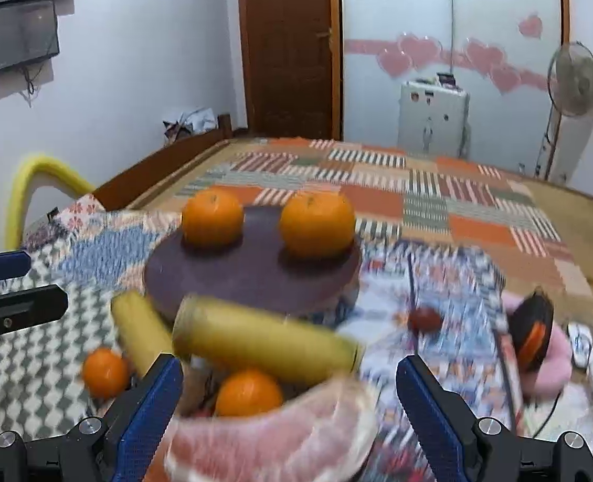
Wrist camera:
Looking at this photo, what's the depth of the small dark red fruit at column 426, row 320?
8.8 in.
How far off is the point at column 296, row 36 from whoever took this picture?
The camera is 91.0 in from the point at column 296, row 36.
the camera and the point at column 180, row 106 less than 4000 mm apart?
yes
